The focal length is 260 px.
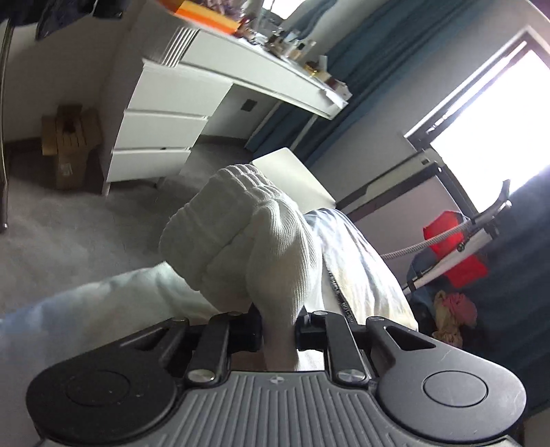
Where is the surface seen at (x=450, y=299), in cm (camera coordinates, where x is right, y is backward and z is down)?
(93.5, -112.8, 32.6)

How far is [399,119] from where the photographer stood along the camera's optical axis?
1.35 metres

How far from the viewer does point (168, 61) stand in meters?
0.58

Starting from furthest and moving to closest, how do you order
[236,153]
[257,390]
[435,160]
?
1. [236,153]
2. [435,160]
3. [257,390]

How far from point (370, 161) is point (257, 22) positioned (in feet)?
3.54

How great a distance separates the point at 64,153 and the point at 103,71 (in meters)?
0.39

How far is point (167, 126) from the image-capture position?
80.9 centimetres

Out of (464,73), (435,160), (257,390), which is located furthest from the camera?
(464,73)

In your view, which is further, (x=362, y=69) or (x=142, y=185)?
(x=362, y=69)

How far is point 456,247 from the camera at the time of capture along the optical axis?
0.87 meters

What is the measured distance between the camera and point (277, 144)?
1.71 metres

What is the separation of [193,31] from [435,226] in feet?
4.10

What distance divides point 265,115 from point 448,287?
1629 mm

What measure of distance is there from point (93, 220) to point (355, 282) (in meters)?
0.97

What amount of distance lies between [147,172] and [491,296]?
6.347ft

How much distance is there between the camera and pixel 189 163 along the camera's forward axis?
4.528 feet

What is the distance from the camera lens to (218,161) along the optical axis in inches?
61.35

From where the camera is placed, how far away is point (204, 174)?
55.29 inches

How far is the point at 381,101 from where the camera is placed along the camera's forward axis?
1364 millimetres

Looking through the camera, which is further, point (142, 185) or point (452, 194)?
point (452, 194)

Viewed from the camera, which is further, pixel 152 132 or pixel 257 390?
pixel 152 132

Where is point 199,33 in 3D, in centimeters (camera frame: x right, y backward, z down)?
(-22.6, -54.1, -60.1)

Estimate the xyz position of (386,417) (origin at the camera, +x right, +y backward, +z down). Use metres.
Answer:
(0.025, -0.044, 0.041)
